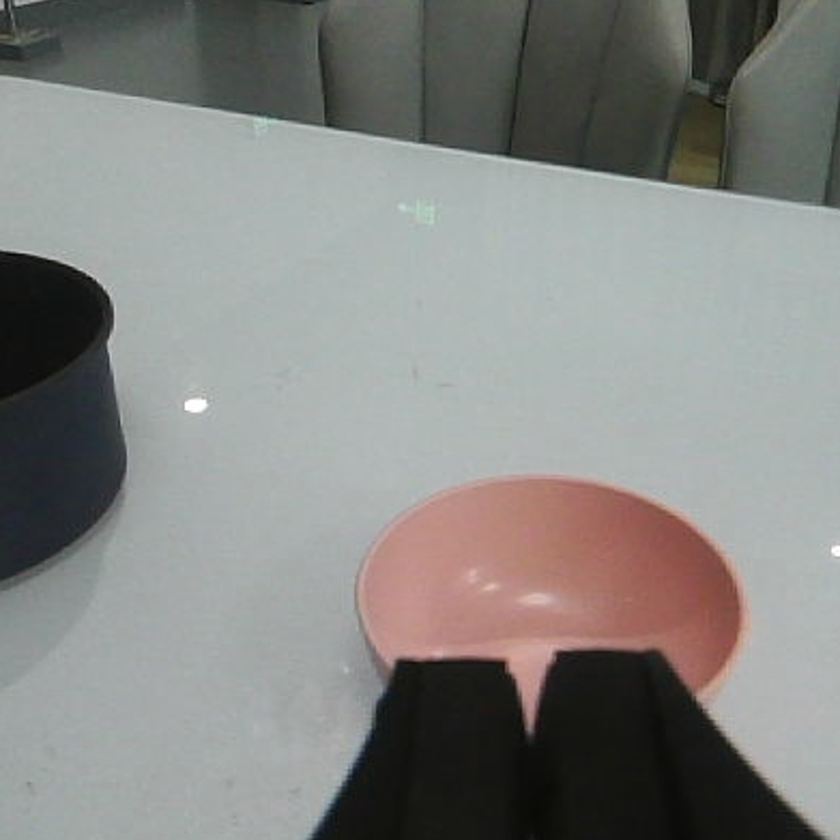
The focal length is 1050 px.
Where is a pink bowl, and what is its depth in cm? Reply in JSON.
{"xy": [514, 568], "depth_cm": 41.2}
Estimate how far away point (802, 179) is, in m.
1.228
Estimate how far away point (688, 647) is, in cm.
39.0
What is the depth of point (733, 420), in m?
0.577
